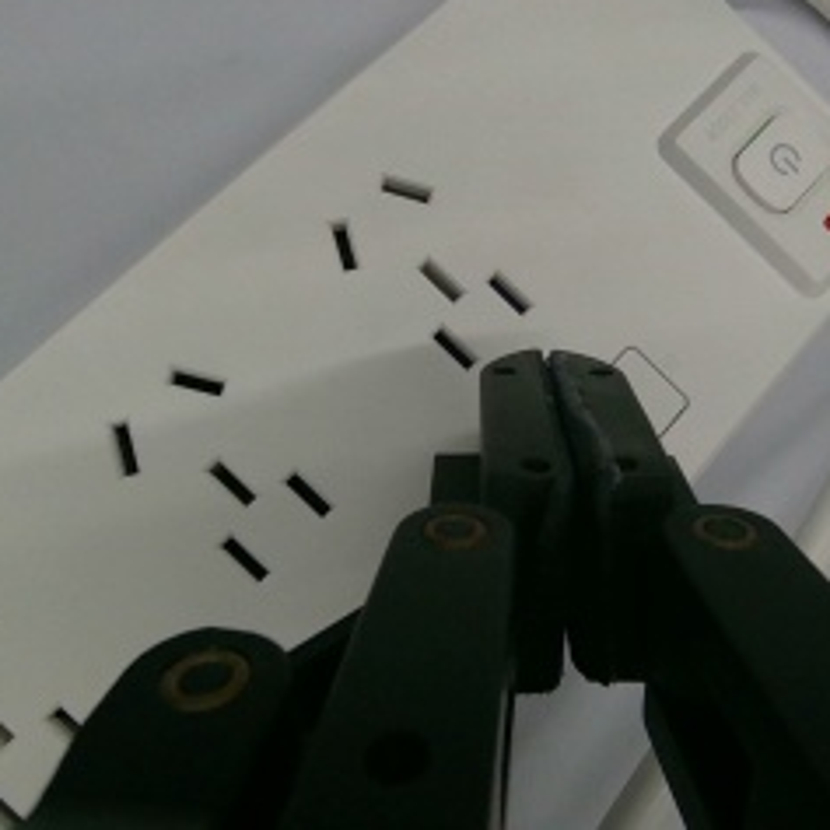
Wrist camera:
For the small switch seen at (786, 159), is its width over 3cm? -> nope
